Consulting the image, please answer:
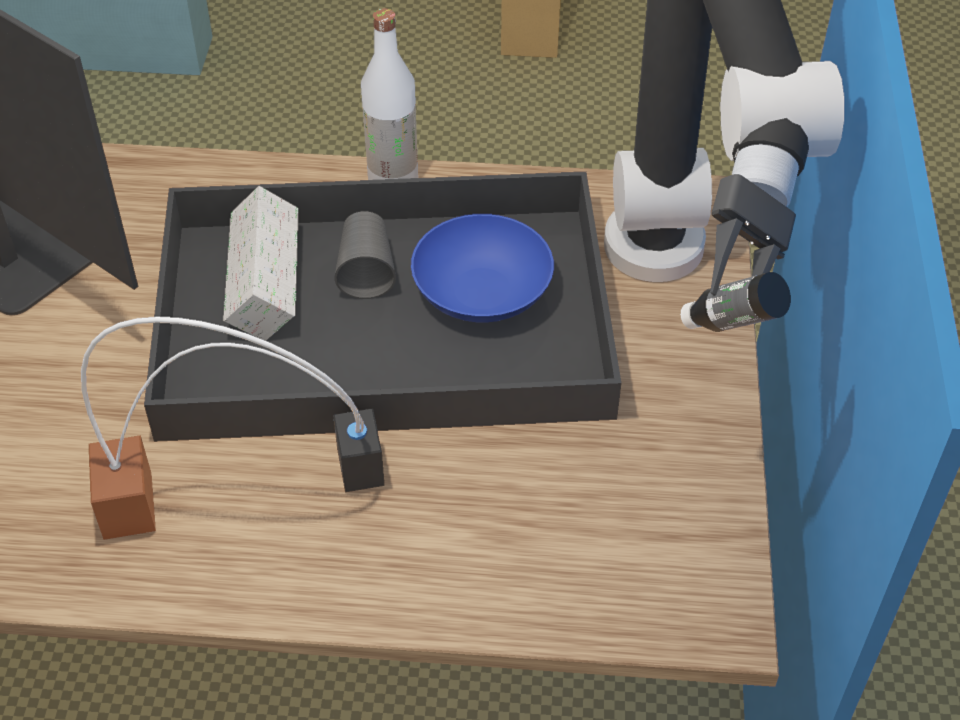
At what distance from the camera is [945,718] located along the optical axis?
7.775 ft

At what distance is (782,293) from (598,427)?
0.395 m

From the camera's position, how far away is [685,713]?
2.374 metres

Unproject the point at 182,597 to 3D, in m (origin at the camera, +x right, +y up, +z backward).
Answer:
(-0.352, -0.281, -1.700)

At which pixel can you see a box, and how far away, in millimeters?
(261,264), 1933 millimeters

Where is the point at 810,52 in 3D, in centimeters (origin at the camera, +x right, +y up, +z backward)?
(81.1, 75.5, -353.0)

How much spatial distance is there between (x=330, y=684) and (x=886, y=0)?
55.41 inches

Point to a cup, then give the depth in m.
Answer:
(364,271), 2.035 m

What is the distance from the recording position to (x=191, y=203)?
2.069m

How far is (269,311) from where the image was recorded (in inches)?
75.36

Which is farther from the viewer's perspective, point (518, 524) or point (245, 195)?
point (245, 195)

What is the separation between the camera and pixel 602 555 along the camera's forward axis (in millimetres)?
1741

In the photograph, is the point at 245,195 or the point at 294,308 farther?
the point at 245,195

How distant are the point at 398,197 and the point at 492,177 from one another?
14.0 centimetres

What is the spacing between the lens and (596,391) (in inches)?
72.05

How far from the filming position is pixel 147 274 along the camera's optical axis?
80.57 inches

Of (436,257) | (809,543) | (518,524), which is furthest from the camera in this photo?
(436,257)

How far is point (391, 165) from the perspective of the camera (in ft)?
6.898

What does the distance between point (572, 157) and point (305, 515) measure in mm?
1688
